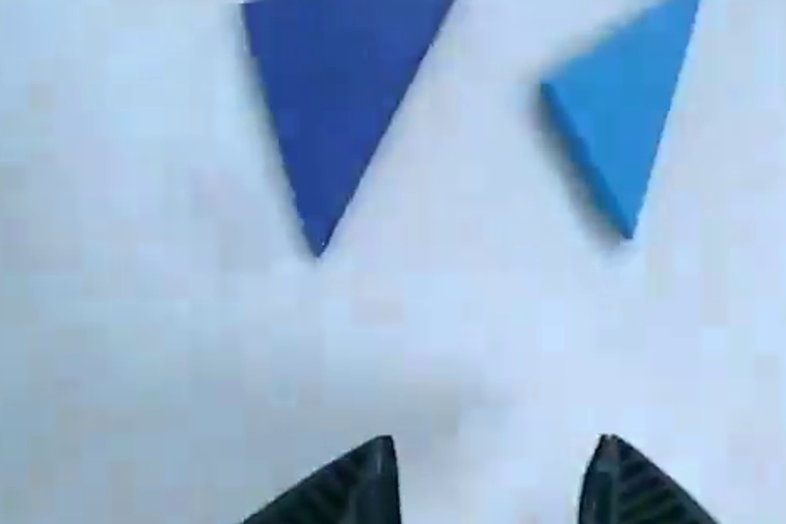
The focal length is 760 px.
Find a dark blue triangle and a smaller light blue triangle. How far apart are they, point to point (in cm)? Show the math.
Dark blue triangle: pixel (346, 68), depth ≈ 14.9 cm
Smaller light blue triangle: pixel (625, 93), depth ≈ 14.6 cm
Offset across the image ≈ 5.4 cm
Depth offset = 14.9 - 14.6 = 0.3 cm
Total distance = sqrt(offset across the image^2 + depth offset^2) = sqrt(5.4^2 + 0.3^2) = 5.4 cm
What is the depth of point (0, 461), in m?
0.170
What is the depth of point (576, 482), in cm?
16.2
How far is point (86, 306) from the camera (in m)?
0.164
